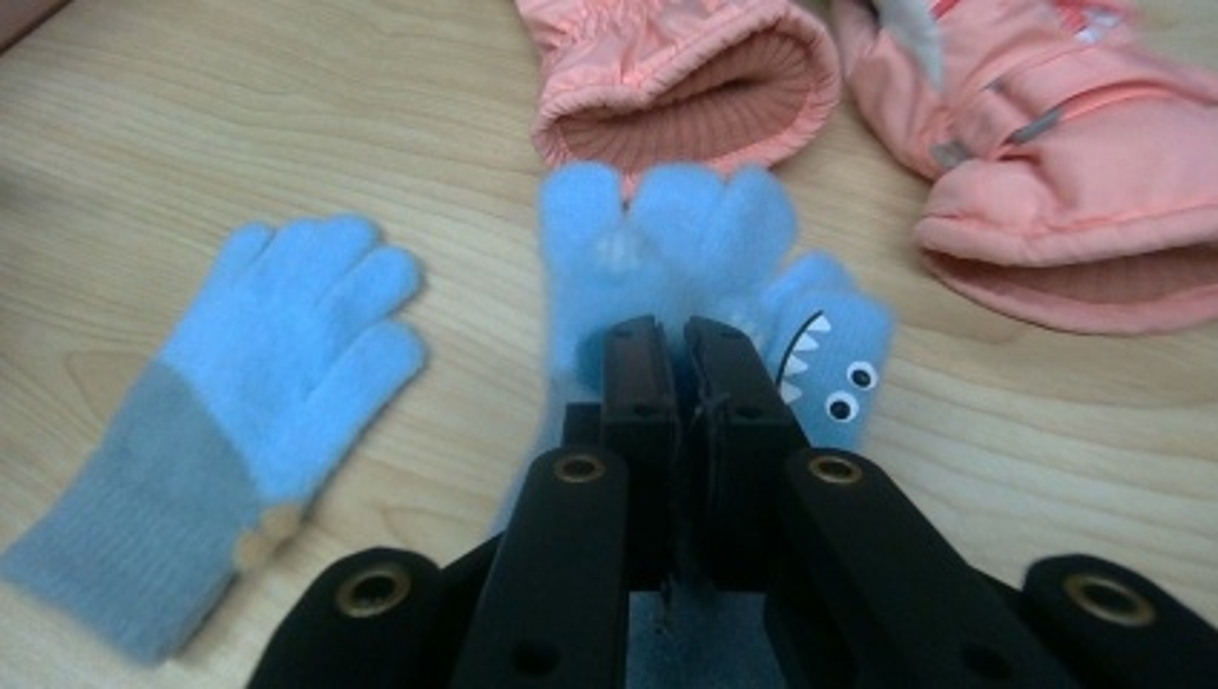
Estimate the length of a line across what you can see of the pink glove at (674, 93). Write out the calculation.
Actual span ≈ 9.4 cm
Edges: (541, 93), (837, 93)
Apparent span = 837 − 541 = 296 px
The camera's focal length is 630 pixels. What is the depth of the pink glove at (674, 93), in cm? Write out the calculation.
Distance from the camera = focal length × actual span / apparent span = 630 × 9.4 / 296 = 20.0 cm
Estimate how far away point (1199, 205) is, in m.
0.145
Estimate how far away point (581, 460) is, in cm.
7.4
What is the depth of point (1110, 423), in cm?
17.0
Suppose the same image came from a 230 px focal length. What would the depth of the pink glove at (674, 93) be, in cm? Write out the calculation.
Distance from the camera = focal length × actual span / apparent span = 230 × 9.4 / 296 = 7.3 cm
